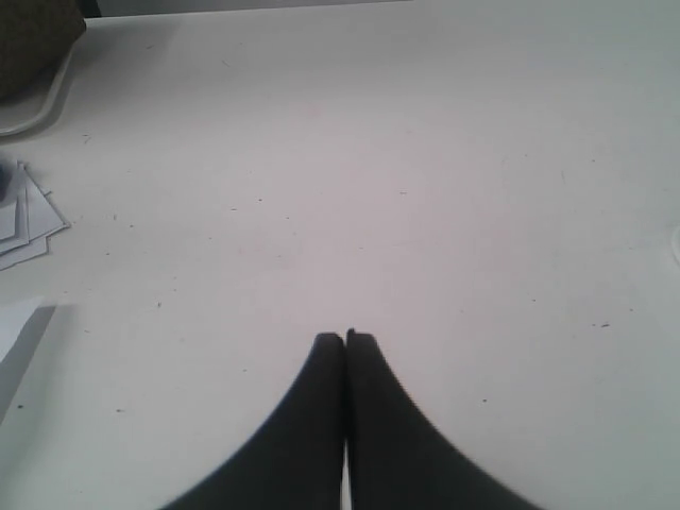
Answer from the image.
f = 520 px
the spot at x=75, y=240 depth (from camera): 0.353 m
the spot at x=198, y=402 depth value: 0.258 m
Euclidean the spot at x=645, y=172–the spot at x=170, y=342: 0.342 m
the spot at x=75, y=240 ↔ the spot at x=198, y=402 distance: 0.162 m
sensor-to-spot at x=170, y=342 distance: 0.286 m
